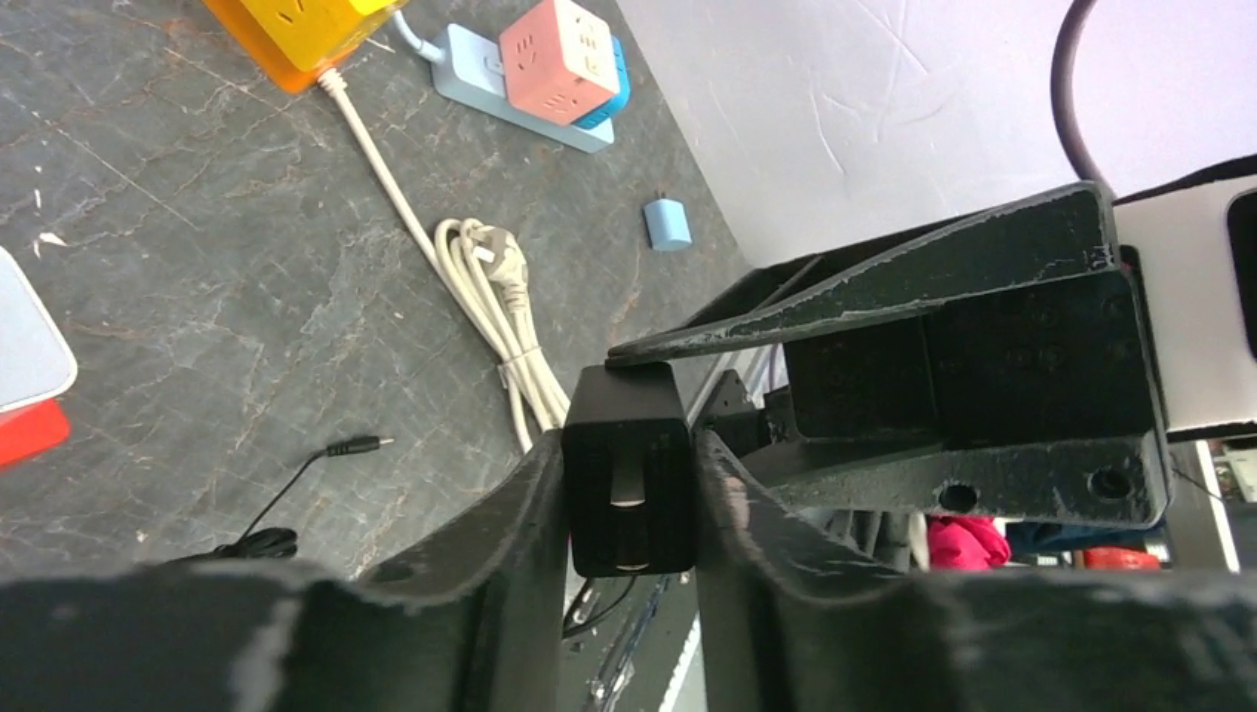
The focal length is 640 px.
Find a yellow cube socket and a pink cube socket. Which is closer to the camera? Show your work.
Yellow cube socket: pixel (298, 36), depth ≈ 32.1 cm
Pink cube socket: pixel (556, 43), depth ≈ 43.3 cm
Compare the depths: 32.1 < 43.3
Closer to the camera: yellow cube socket
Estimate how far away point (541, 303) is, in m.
0.485
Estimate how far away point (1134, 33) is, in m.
0.564
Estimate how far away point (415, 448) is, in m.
0.373
